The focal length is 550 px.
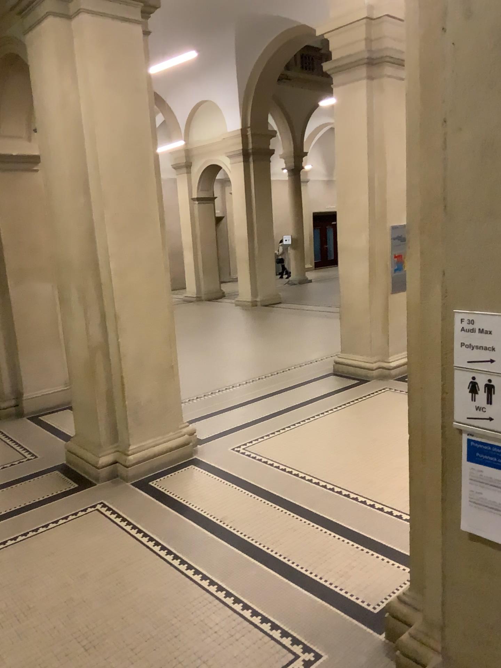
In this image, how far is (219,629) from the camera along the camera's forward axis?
3.04 meters

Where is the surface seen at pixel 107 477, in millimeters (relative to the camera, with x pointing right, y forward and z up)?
(-1265, 4914, -1340)

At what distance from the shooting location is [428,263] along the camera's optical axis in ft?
7.70

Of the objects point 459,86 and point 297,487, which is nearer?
point 459,86

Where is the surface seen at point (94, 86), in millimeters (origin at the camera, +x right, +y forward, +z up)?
(-1293, 4602, 2001)

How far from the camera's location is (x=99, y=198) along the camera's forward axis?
4.69 metres

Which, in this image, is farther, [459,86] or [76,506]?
[76,506]

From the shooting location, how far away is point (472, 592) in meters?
2.17

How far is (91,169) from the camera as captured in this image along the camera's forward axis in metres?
4.61

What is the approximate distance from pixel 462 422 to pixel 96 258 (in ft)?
11.7

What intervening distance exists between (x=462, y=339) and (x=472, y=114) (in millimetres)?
785

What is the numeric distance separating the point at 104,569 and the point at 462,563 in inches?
94.1

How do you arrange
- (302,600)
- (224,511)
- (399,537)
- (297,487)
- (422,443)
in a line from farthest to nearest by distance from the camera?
1. (297,487)
2. (224,511)
3. (399,537)
4. (302,600)
5. (422,443)

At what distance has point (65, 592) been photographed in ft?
11.2

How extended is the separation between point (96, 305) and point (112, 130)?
150cm

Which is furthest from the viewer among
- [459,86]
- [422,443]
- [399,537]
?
[399,537]

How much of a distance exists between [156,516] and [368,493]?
5.49 feet

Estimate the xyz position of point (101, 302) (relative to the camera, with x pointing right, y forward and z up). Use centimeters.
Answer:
(-130, 486, 21)

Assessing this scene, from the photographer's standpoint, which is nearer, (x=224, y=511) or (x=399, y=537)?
(x=399, y=537)

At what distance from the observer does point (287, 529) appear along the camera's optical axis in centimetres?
398

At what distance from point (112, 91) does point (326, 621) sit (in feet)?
14.2

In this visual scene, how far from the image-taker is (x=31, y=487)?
474 centimetres

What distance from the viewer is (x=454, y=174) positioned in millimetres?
1976
